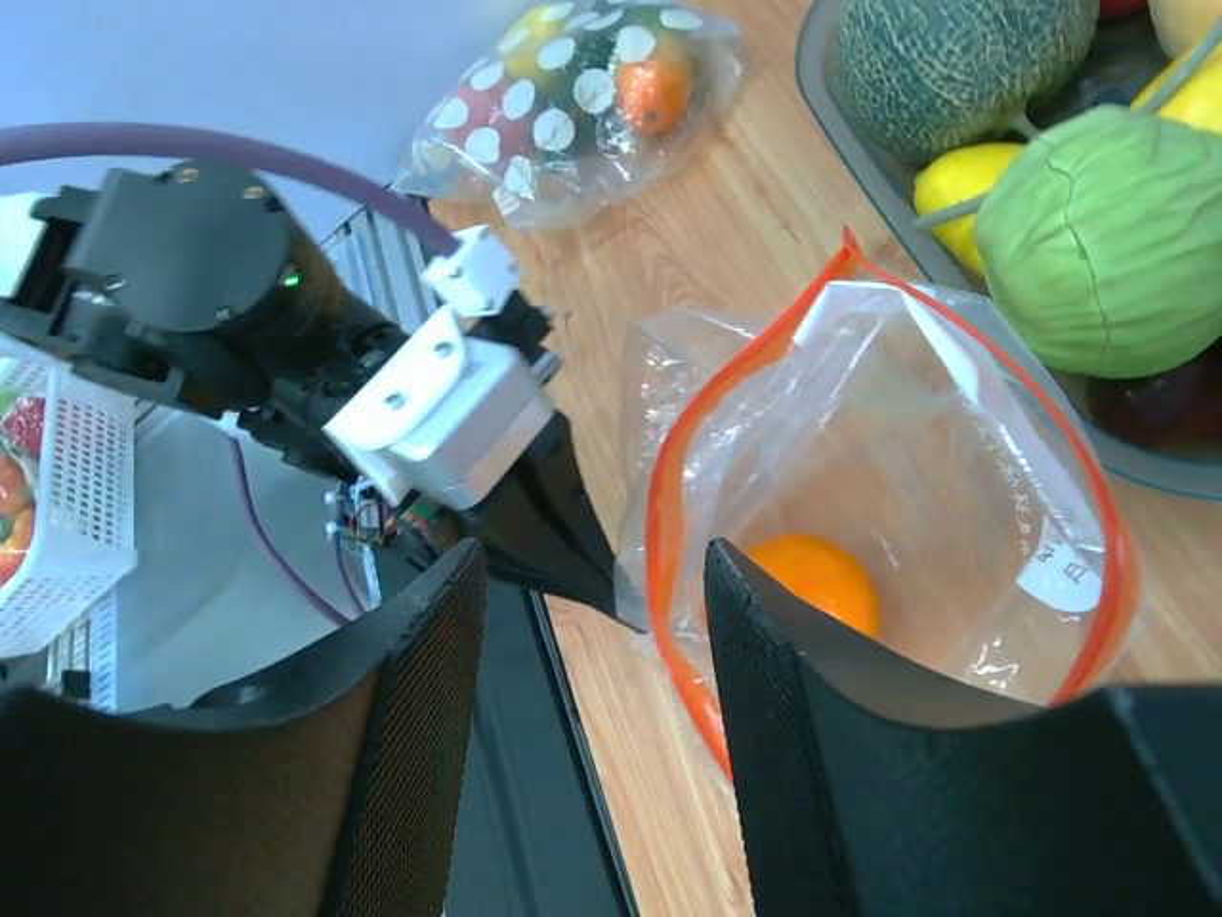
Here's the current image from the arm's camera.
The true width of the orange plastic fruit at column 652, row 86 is 5.2 cm.
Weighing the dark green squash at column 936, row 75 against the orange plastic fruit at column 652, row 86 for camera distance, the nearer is the dark green squash.
